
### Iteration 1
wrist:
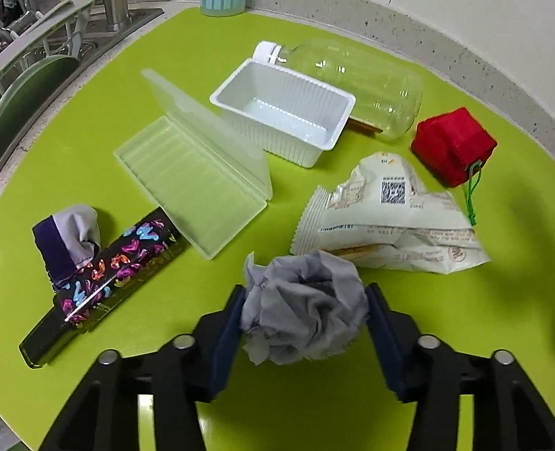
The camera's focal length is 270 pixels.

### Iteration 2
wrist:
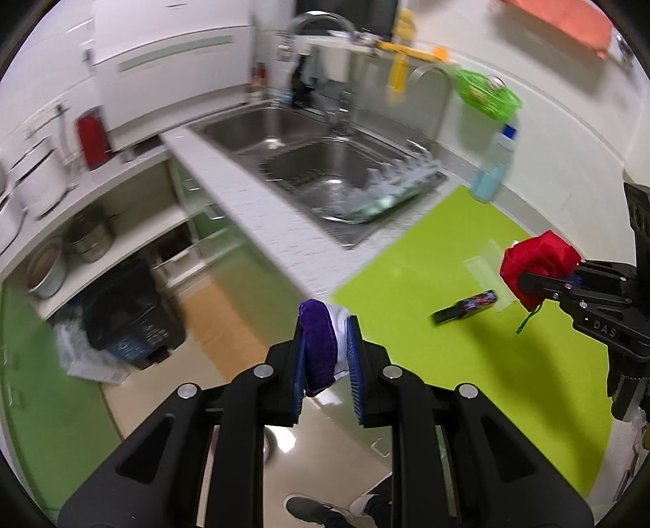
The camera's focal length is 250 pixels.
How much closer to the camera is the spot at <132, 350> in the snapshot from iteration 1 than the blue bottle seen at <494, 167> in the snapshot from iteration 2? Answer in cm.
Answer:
32.9 centimetres.
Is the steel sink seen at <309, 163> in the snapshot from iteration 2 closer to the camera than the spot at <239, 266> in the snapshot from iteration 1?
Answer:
No.
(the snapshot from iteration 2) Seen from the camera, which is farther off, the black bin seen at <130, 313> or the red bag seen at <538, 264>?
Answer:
The black bin.
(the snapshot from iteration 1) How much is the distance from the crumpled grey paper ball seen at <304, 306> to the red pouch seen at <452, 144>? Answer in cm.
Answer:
15.2 centimetres.
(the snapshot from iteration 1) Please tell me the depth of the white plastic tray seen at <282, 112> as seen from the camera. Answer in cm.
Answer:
19.0 centimetres.
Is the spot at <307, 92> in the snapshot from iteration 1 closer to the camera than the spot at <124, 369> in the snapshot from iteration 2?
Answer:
Yes.
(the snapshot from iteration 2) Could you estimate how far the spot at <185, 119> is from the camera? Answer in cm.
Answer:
67.9 centimetres.
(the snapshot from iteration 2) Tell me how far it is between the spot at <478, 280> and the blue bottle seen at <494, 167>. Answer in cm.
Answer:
29.1 centimetres.
